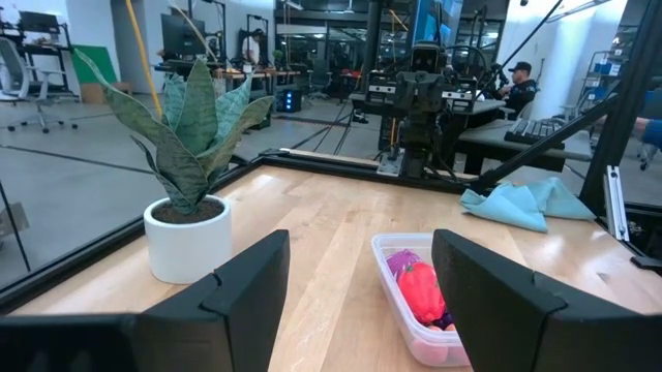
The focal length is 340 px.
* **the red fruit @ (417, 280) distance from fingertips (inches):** 9.5
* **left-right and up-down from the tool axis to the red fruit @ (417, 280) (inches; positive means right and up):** [2.8, -5.6]
